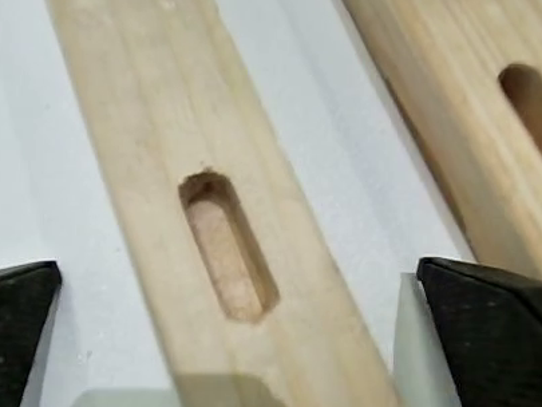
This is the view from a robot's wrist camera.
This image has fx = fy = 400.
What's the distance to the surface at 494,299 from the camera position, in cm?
6.9 cm
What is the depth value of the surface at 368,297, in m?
0.096 m
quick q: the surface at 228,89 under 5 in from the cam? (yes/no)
Yes
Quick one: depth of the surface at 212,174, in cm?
9.6 cm
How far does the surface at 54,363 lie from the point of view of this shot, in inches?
3.4 in
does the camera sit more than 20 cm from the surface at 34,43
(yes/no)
No
